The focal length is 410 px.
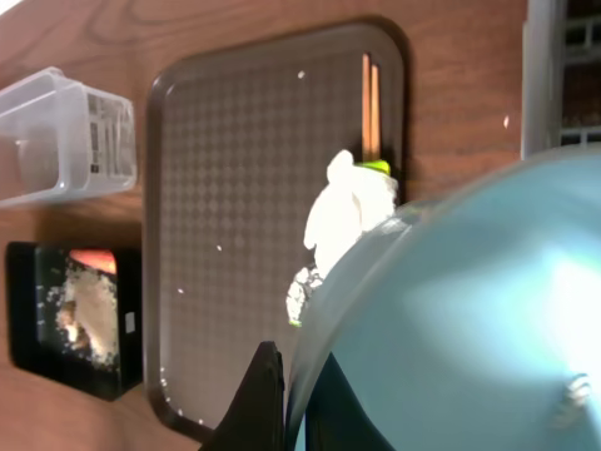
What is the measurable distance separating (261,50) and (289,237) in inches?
7.18

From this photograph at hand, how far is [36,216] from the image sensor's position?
0.616 metres

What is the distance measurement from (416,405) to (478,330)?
3.1cm

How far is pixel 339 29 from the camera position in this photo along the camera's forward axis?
1.134 feet

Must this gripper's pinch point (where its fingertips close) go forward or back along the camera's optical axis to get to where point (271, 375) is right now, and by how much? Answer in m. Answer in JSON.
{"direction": "back", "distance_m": 0.017}

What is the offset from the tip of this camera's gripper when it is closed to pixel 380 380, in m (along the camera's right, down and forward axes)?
(0.025, 0.013, 0.030)

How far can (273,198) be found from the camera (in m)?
0.389

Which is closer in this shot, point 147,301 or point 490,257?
point 490,257

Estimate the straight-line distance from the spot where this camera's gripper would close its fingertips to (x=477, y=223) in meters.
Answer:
0.066

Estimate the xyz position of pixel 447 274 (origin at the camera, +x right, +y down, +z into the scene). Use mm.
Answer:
(45, 15, 124)

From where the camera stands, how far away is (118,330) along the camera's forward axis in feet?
1.523

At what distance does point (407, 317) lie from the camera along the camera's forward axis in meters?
0.126

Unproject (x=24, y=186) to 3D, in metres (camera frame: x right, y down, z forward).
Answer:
(-0.431, -0.062, 0.626)

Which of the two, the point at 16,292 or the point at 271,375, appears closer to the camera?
the point at 271,375

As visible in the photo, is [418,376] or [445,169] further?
[445,169]

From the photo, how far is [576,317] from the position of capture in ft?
0.425

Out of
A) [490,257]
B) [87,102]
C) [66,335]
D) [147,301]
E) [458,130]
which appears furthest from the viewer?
[66,335]

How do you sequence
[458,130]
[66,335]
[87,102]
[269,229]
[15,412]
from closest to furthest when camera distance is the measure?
[458,130] < [269,229] < [87,102] < [66,335] < [15,412]

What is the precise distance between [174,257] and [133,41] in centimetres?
27.0

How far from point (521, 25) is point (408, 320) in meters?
0.258

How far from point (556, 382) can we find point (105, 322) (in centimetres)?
52.3

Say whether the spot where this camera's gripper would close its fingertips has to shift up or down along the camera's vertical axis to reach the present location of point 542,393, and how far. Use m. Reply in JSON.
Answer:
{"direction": "down", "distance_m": 0.022}

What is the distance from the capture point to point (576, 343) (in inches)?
5.18

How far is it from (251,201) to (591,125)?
278 mm

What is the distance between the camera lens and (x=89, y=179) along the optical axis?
434mm

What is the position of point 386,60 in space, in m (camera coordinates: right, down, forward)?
(0.069, -0.132, 0.325)

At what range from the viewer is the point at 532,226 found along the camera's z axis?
11.8 centimetres
